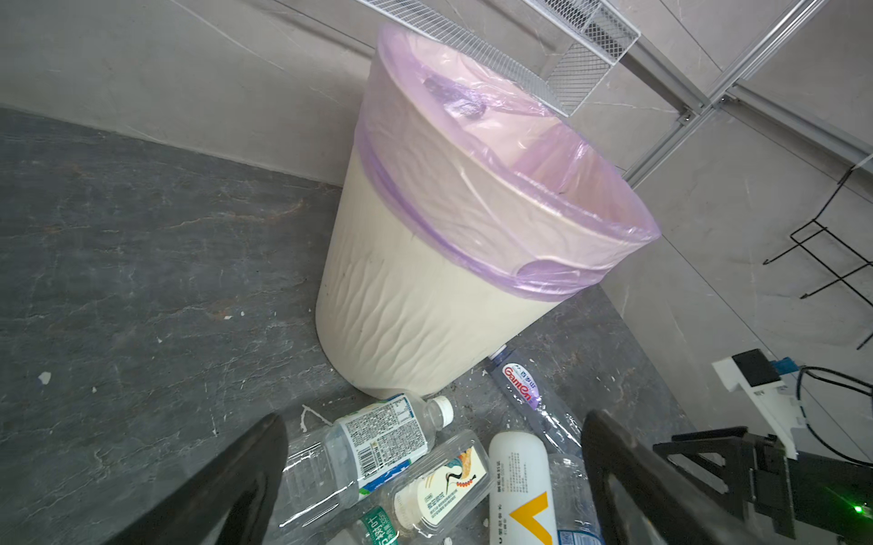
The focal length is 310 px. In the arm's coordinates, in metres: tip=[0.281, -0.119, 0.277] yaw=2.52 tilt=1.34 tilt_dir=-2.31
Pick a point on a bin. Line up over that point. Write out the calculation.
Bin: pixel (489, 216)
Where the gripper would land: below the picture
Gap right in the picture ~ 0.028 m
Gap up in the picture ~ 0.109 m
Picture right, in the arm's axes = (cos(yaw), sin(yaw)) = (cos(2.52), sin(2.52)) = (-0.813, 0.582)
Picture up, in the arm's axes = (-sin(yaw), cos(yaw)) = (-0.582, -0.813)
Move = gap right * picture right + gap up * picture up = 0.028 * (-0.813, 0.582) + 0.109 * (-0.582, -0.813) = (-0.086, -0.072) m
New position = tip + move = (0.281, -0.119) + (-0.086, -0.072) = (0.195, -0.191) m
Length of the move = sqrt((-0.086)**2 + (-0.072)**2) = 0.112 m
Already lined up (within 0.02 m)? 0.112 >= 0.02, so no
